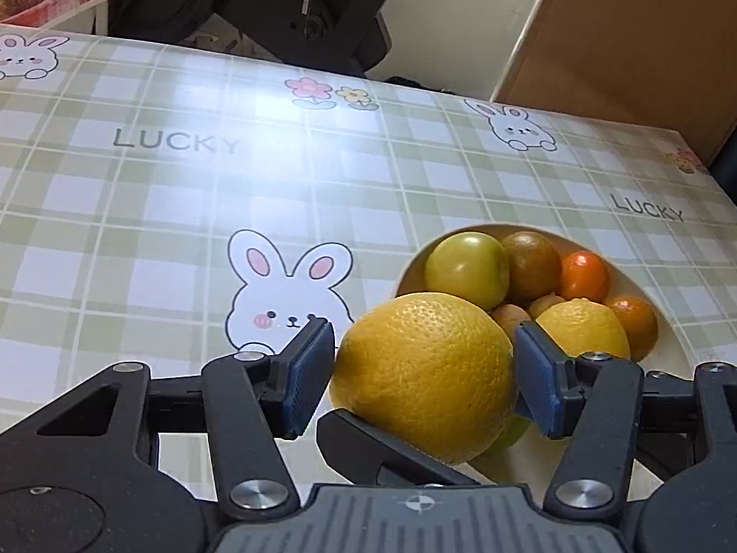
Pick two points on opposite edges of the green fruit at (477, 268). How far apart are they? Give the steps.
Real size: about 4.3 cm
Opposite edges: (431, 252), (508, 280)
Size in the image = sqrt((508 - 431)^2 + (280 - 252)^2) = 82 px
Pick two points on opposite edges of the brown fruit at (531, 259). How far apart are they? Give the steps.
Real size: about 3.8 cm
Opposite edges: (528, 231), (537, 297)
Size in the image = sqrt((537 - 528)^2 + (297 - 231)^2) = 67 px
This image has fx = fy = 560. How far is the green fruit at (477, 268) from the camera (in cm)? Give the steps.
Depth = focal length * real size / size in the image = 560 * 4.3 / 82 = 29.4 cm
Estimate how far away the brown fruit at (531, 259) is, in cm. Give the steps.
Depth = focal length * real size / size in the image = 560 * 3.8 / 67 = 31.8 cm
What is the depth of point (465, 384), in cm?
13.2
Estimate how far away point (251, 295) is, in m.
0.274
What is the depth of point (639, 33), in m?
0.621
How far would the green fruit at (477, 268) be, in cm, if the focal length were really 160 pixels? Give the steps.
Depth = focal length * real size / size in the image = 160 * 4.3 / 82 = 8.4 cm
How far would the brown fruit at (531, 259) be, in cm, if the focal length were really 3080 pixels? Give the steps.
Depth = focal length * real size / size in the image = 3080 * 3.8 / 67 = 174.7 cm
